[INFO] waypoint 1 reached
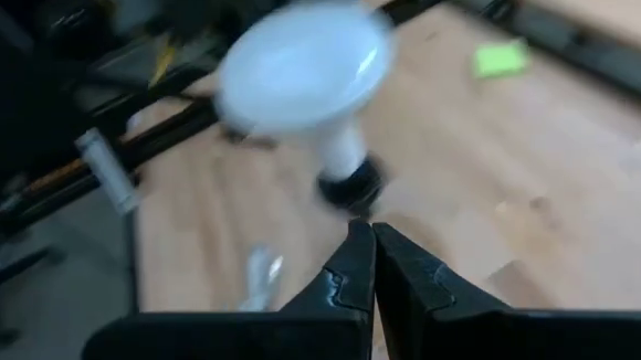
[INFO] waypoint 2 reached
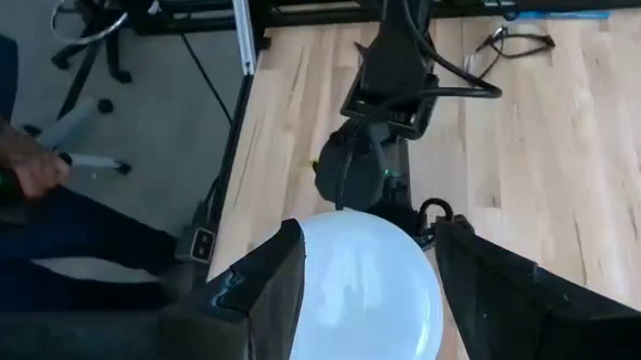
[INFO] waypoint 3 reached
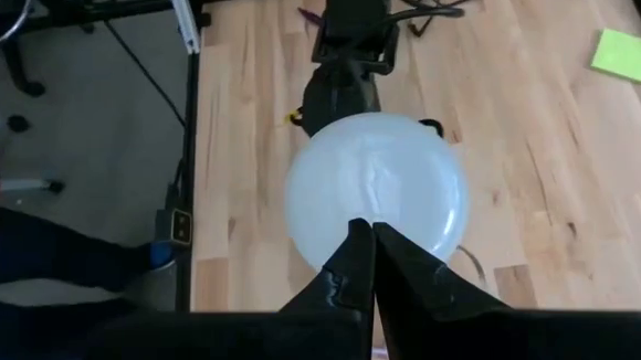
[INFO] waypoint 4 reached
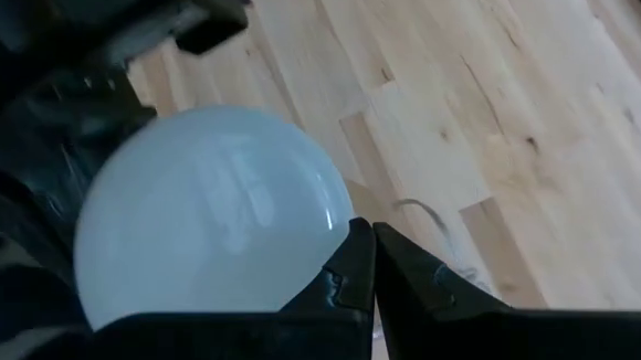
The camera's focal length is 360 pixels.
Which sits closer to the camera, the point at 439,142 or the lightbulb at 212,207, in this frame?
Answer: the lightbulb at 212,207
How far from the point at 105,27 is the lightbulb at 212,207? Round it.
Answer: 6cm
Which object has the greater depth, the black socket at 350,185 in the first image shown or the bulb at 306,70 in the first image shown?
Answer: the black socket
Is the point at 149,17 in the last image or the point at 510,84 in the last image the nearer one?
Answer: the point at 149,17 in the last image
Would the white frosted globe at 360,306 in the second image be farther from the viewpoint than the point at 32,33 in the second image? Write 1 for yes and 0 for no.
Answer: 0
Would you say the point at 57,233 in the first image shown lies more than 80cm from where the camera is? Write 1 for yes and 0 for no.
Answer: 1
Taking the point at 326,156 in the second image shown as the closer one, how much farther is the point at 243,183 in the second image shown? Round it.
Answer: 26cm
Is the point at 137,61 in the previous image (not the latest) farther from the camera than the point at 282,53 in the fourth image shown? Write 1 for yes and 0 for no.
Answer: 1
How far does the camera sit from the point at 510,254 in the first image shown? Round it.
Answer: 39cm
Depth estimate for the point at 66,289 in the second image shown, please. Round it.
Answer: 85cm
